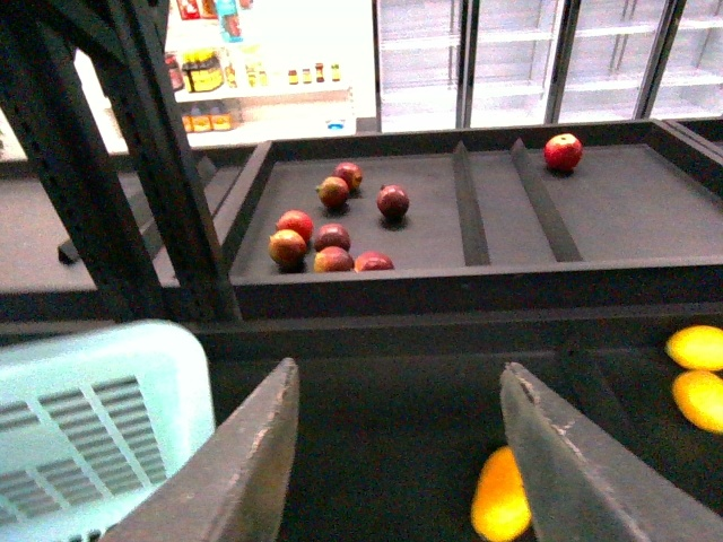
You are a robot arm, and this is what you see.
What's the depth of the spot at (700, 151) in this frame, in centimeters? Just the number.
115.2
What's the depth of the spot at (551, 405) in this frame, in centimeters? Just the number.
8.2
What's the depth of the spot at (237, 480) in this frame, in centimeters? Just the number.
6.6
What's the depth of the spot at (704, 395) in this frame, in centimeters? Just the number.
58.0
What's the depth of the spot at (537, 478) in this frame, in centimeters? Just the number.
8.5
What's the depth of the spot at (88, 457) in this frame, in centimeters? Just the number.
33.0
